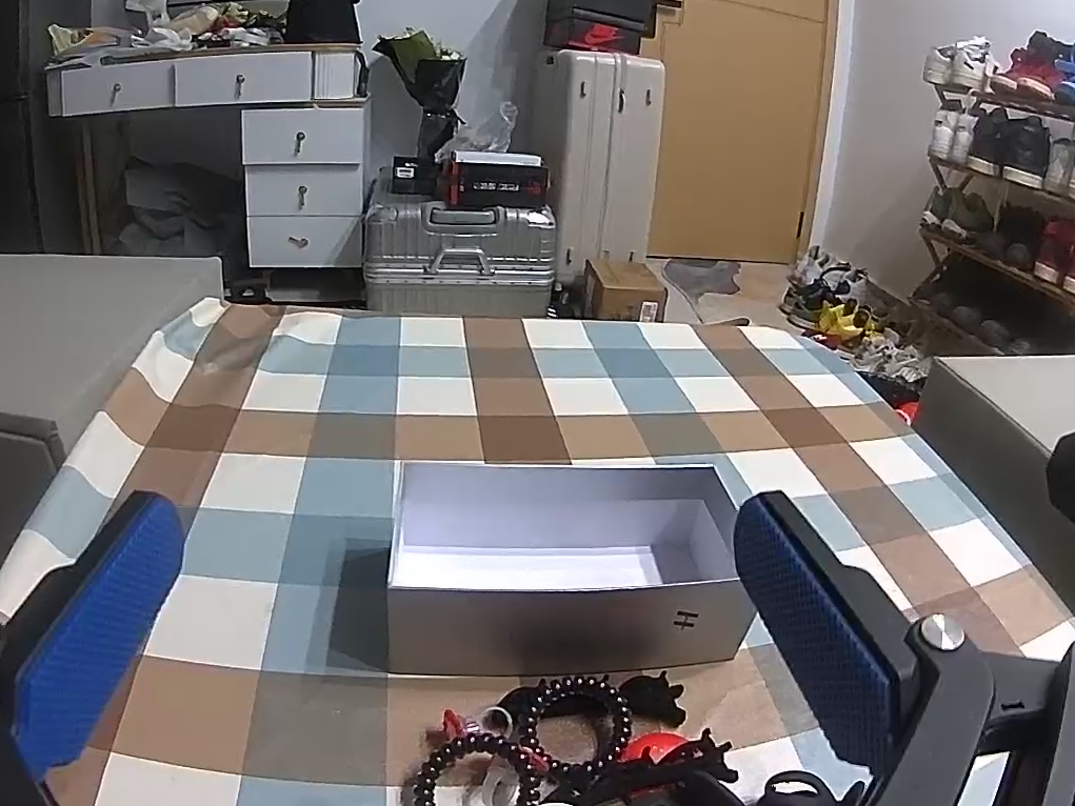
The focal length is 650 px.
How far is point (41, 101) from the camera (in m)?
1.597
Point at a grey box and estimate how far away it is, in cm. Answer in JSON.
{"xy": [517, 568], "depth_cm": 35.5}
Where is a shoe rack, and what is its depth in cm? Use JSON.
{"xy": [961, 98], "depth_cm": 130.4}
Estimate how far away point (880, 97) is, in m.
1.953
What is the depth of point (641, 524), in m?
0.365
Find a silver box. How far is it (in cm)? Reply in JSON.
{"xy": [430, 259], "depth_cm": 159.3}
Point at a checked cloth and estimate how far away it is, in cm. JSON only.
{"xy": [236, 786], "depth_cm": 21.3}
